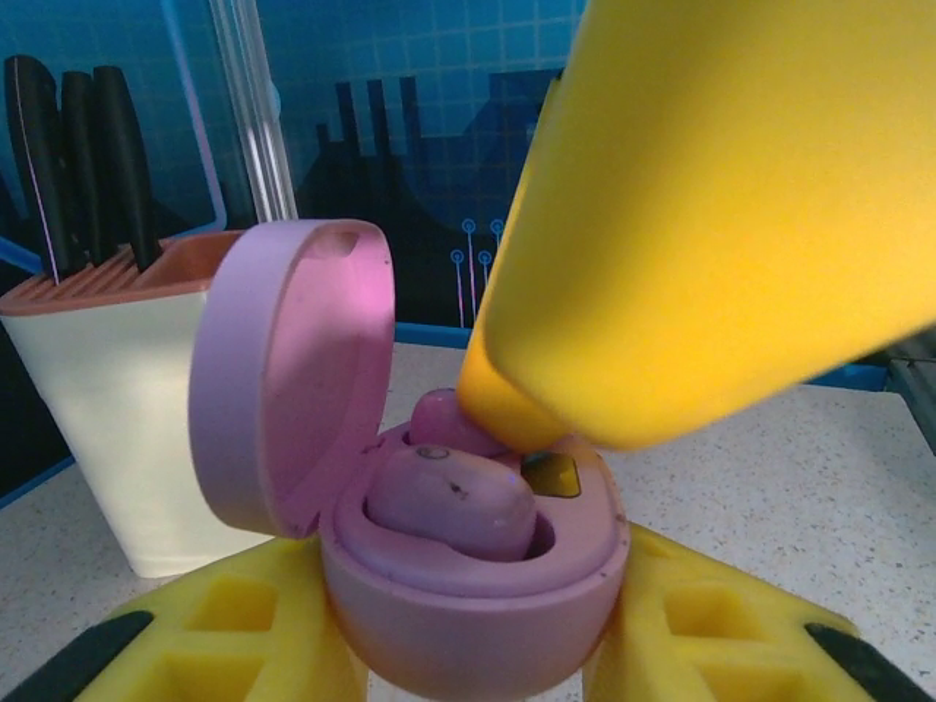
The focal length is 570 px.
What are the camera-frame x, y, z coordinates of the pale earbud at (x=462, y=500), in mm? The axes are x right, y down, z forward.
(-1, 17, 65)
